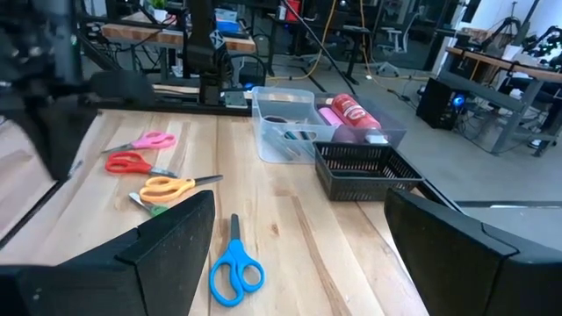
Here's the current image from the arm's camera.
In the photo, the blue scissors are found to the left of the gripper.
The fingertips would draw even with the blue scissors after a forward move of 16.0 centimetres.
